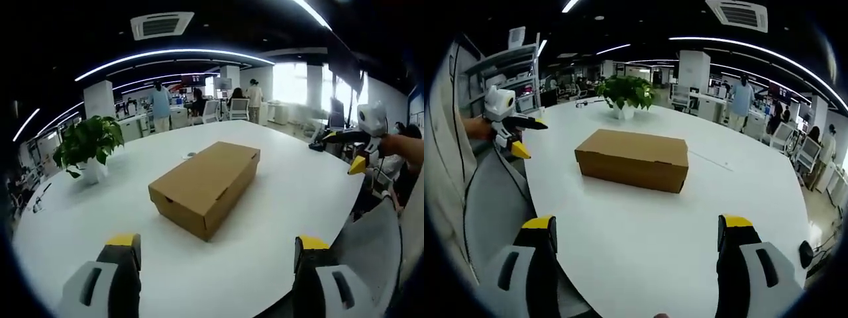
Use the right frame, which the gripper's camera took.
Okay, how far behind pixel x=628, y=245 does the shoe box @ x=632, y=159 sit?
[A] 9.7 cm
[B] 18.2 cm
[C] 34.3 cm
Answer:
A
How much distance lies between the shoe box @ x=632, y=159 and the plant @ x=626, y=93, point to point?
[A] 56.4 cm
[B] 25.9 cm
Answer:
A
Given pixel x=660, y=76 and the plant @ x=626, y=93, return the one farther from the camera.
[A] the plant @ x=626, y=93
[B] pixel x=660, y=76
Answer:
B
